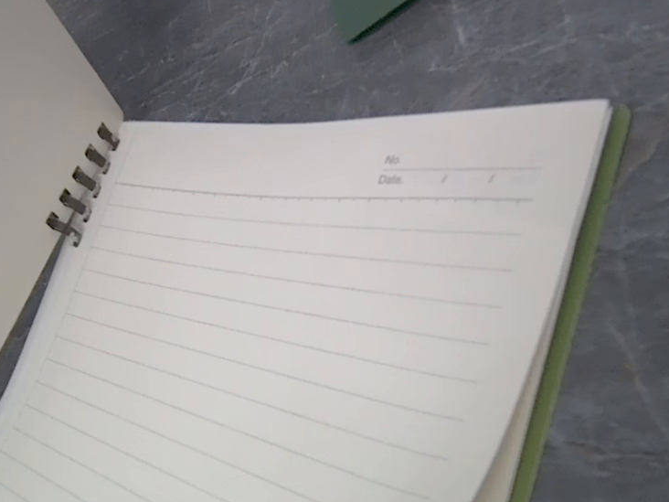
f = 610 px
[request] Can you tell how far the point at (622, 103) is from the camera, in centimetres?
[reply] approx. 15.1 centimetres
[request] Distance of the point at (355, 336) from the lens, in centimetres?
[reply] approx. 15.1 centimetres
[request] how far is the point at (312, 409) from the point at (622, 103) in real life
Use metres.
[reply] approx. 0.097 metres
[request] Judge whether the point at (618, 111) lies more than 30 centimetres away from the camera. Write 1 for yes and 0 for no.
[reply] 0
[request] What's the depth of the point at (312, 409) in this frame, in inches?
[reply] approx. 5.8 inches
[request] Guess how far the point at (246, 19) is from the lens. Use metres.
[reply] approx. 0.251 metres
